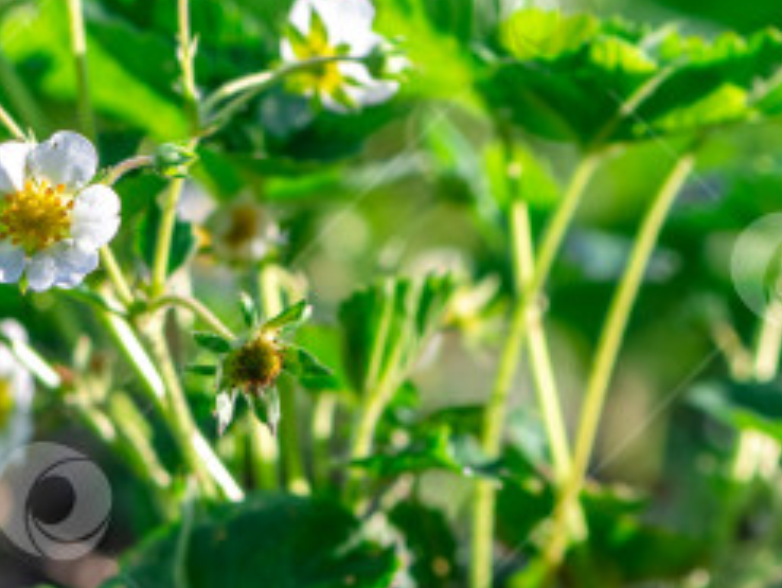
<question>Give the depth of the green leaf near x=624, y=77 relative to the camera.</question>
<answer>About 50.1 cm.</answer>
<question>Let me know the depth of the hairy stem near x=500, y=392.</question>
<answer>Looks like 53.3 cm.</answer>
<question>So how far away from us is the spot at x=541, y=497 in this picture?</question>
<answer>That's 53.1 cm.</answer>
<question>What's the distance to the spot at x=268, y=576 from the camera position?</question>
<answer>Maybe 49.8 cm.</answer>
